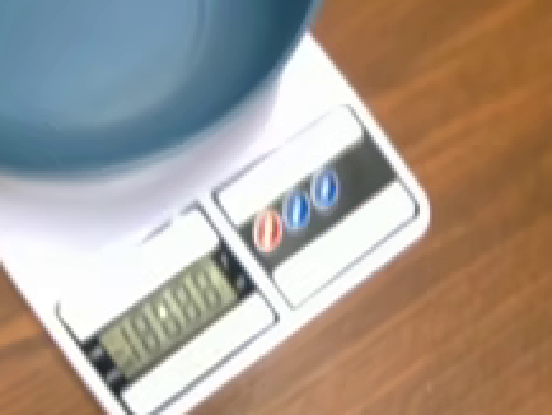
How far is the spot at pixel (34, 263) from where the picture was taken in centimetres? Just the number. -> 30.5
Can you measure the spot at pixel (105, 245) to the spot at pixel (283, 372) in centimetres? Just the number. -> 8.7
distance camera the spot at pixel (418, 406)
[centimetres] Just the number. -> 33.4
